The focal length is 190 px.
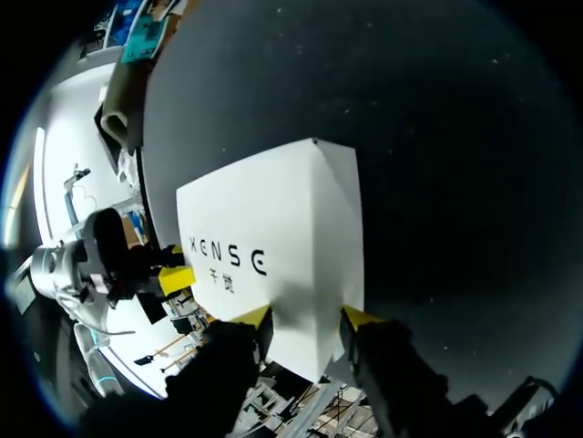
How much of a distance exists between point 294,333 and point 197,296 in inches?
6.24

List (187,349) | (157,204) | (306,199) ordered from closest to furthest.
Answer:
(306,199)
(157,204)
(187,349)

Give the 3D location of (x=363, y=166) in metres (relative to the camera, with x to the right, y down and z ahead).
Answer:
(0.035, -0.038, 0.102)

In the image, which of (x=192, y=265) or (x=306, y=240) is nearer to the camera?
(x=306, y=240)

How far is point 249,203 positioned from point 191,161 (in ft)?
0.665

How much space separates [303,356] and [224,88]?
25.0cm

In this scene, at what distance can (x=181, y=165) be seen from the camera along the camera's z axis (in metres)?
0.255

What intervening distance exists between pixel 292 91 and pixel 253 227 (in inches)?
3.87

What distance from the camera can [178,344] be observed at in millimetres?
2268

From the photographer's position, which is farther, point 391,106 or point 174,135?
point 174,135

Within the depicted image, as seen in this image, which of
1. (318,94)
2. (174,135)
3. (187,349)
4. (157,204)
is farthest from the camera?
(187,349)

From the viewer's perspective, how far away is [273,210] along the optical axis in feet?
0.294

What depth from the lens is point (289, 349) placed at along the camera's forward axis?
0.118 meters

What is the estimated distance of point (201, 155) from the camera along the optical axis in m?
0.203

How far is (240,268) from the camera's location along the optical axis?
0.386 feet

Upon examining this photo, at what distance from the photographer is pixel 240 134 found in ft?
0.495

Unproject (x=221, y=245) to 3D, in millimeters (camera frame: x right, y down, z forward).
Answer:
(-59, 9, 128)

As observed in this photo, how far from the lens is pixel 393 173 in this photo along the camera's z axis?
0.093m

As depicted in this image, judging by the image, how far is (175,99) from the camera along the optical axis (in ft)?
0.721

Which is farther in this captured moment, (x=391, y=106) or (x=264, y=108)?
(x=264, y=108)

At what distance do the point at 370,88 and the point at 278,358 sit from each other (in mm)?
197

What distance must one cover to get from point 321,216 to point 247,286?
2.76 inches

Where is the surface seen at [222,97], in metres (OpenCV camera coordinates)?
(-0.085, -0.141, 0.149)
